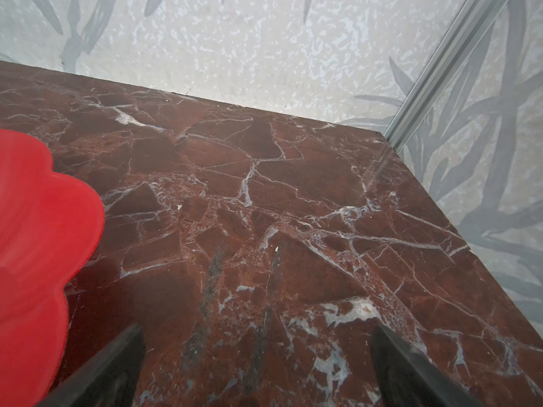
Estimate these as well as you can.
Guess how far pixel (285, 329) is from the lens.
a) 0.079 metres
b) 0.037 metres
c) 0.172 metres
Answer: c)
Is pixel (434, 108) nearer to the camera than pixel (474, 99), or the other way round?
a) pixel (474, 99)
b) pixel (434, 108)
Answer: a)
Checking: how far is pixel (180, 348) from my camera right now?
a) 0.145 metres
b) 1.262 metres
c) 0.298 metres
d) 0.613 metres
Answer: a)
